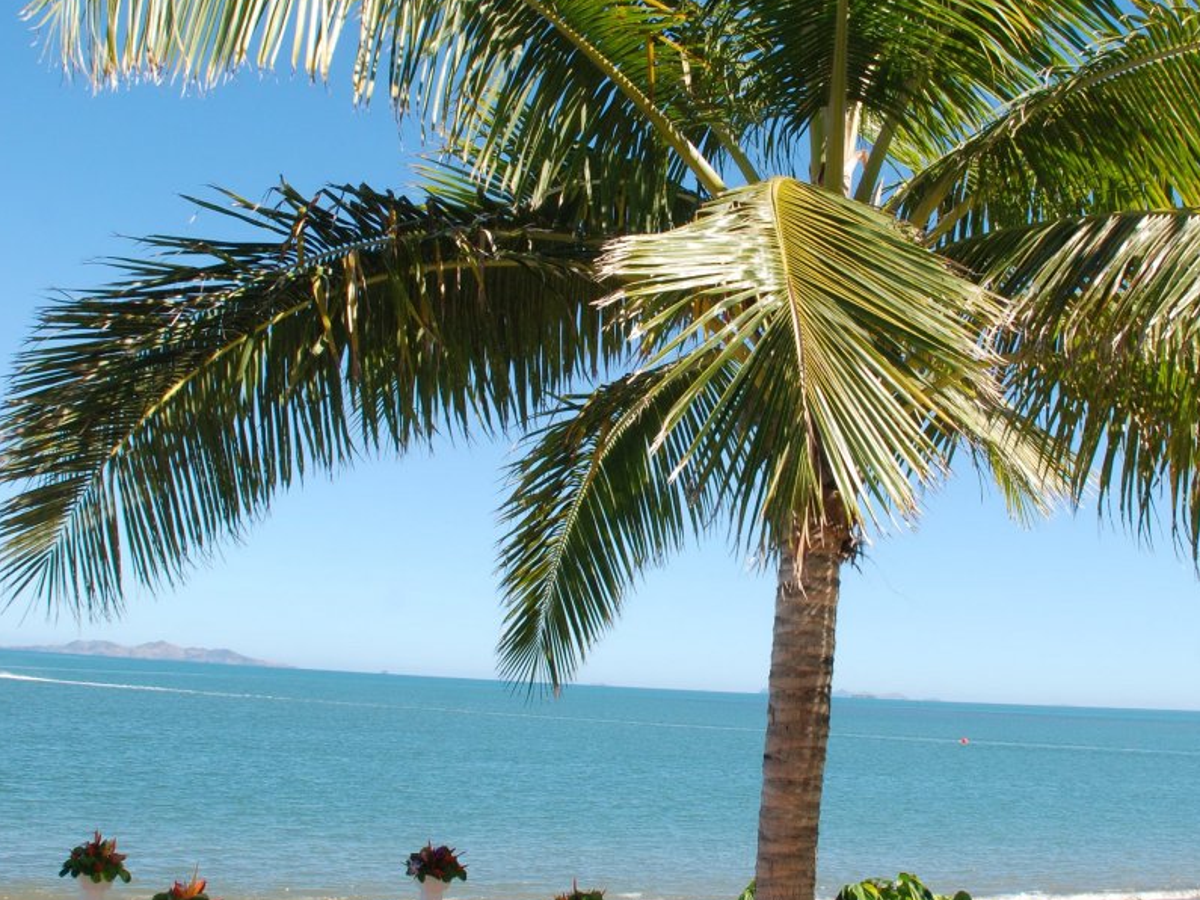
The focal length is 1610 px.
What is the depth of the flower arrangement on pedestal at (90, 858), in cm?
705.5
